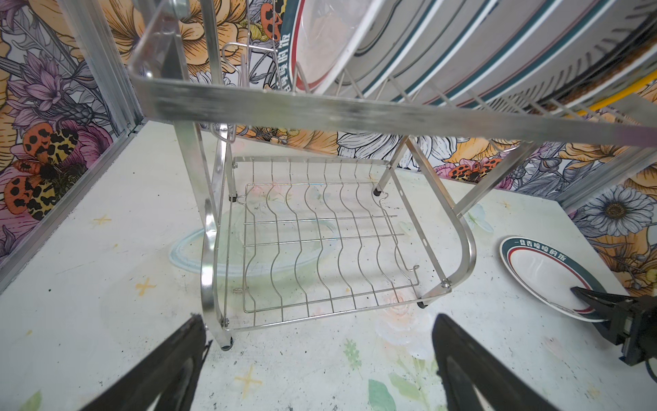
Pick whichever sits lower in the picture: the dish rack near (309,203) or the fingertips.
the fingertips
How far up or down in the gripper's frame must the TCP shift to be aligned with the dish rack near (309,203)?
down: 13.2cm
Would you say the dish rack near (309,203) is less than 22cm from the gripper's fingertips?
no
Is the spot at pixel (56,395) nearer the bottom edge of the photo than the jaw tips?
yes
